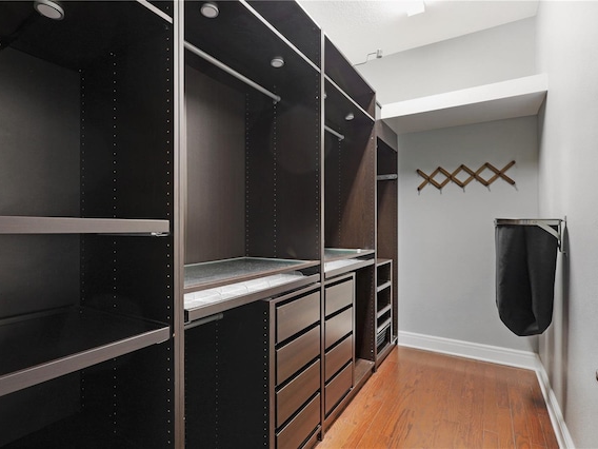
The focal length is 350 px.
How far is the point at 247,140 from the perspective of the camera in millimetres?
2145

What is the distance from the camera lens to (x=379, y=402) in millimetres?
2296

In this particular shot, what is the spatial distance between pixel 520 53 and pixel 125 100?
3065 millimetres

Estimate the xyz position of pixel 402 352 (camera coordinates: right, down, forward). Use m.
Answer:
(0.93, 1.15, 3.19)

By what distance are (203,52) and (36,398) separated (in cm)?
156

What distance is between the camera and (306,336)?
1.72m

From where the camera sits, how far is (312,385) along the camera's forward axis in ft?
5.82

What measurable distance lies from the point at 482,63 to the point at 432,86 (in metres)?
0.42

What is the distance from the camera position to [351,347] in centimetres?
229

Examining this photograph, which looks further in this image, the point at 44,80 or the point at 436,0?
the point at 436,0

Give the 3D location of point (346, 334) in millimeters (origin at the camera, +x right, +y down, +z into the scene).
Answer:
(299, 686, 2213)

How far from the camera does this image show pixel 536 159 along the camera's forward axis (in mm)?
2837

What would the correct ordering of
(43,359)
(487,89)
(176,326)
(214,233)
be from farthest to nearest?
1. (487,89)
2. (214,233)
3. (176,326)
4. (43,359)

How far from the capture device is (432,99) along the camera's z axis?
2666 millimetres

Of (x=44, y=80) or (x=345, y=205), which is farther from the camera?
(x=345, y=205)

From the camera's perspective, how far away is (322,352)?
1872 millimetres

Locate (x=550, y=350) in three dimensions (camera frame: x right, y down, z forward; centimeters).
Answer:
(160, 80, 227)

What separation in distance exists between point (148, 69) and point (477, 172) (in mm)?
2765

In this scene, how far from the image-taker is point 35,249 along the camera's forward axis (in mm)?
1208

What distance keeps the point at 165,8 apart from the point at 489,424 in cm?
253

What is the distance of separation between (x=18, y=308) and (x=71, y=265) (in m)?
0.20

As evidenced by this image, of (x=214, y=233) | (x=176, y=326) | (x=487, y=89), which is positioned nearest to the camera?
(x=176, y=326)

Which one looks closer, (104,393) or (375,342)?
(104,393)
